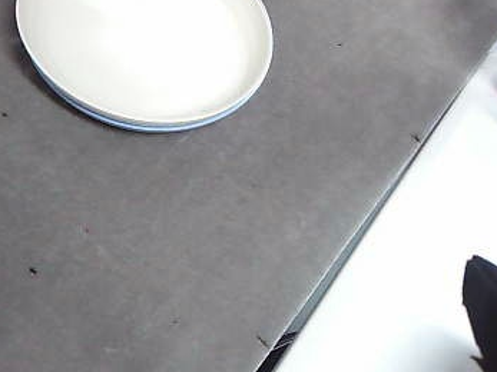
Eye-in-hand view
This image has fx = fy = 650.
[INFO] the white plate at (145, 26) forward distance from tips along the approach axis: 16.7 in
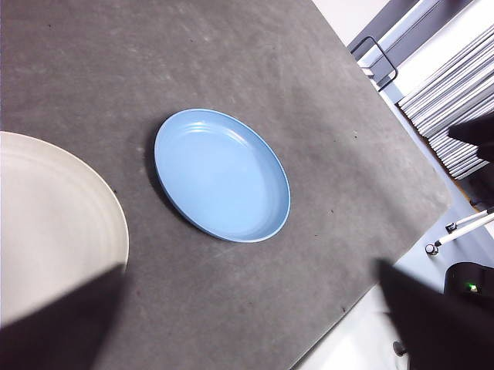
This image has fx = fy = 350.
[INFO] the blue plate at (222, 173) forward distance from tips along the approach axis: 13.2 in
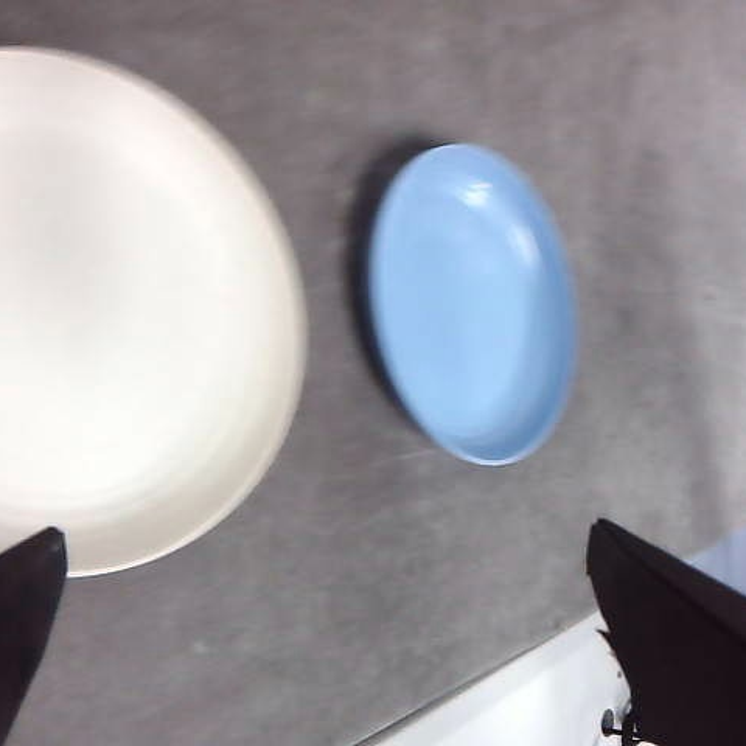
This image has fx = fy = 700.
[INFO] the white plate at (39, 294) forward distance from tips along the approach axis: 6.8 in
